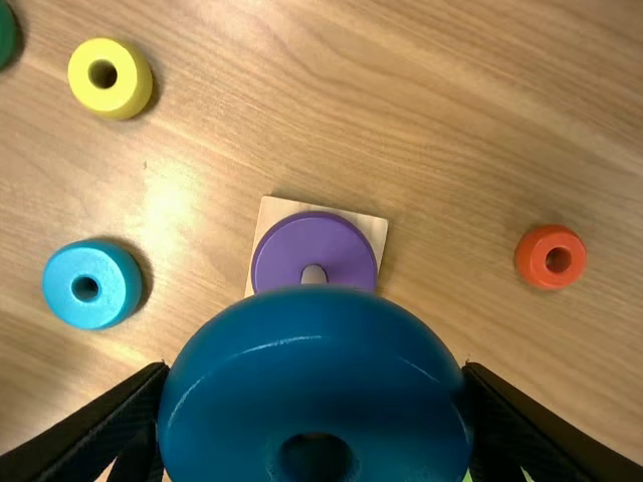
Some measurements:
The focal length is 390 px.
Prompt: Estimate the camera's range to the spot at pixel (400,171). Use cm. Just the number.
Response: 26.4

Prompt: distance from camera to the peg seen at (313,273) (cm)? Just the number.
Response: 22.6

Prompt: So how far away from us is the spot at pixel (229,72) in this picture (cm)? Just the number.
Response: 25.4

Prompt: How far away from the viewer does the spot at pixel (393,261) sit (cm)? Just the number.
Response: 27.4

